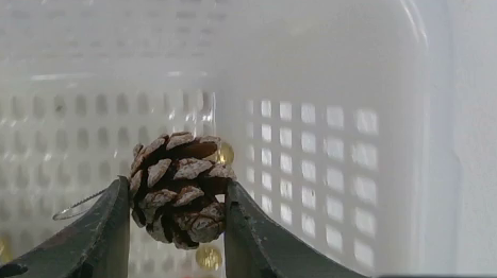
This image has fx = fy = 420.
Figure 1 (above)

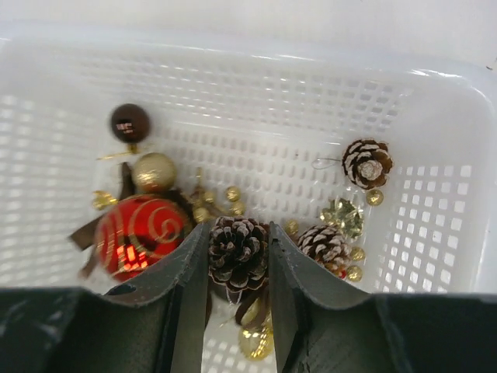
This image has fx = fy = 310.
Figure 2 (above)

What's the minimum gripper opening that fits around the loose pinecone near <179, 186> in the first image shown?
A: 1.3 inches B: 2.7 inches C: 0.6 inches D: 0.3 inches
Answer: A: 1.3 inches
